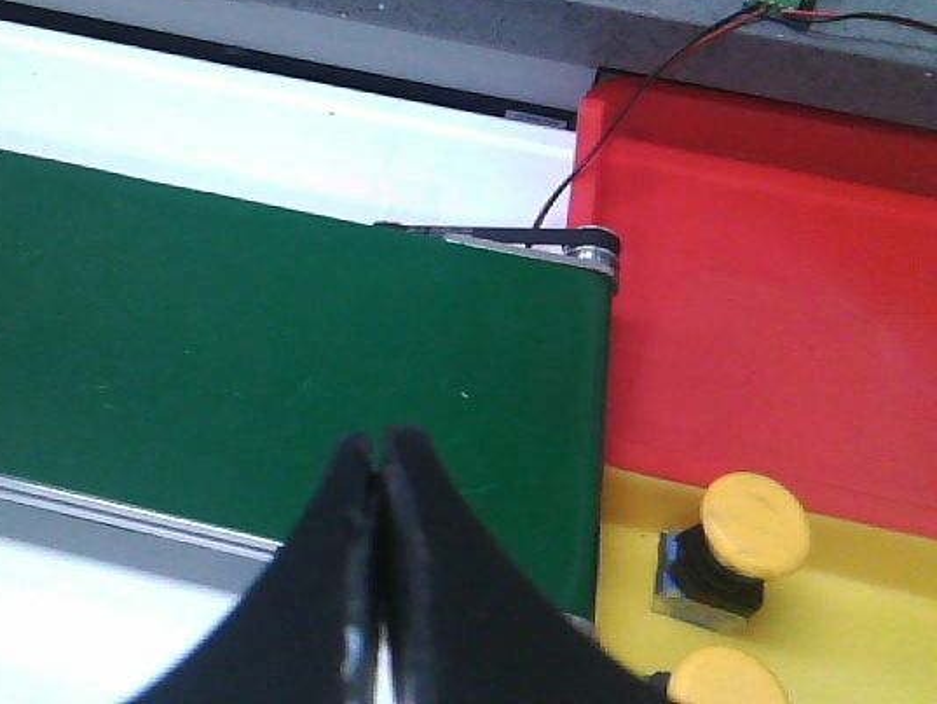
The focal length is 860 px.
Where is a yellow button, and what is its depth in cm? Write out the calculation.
Position in the image: (756, 524)
Endpoints: (704, 525), (808, 525)
Size in the image = 808 - 704 = 104 px
Actual size ~ 3.7 cm
Depth = focal length * actual size / size in the image = 860 * 3.7 / 104 = 30.6 cm
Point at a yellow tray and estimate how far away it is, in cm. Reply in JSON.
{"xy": [845, 629], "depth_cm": 35.8}
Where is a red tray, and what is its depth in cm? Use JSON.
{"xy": [775, 327], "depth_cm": 45.0}
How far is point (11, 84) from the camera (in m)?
0.531
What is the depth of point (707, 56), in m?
0.465
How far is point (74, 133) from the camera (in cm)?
50.9
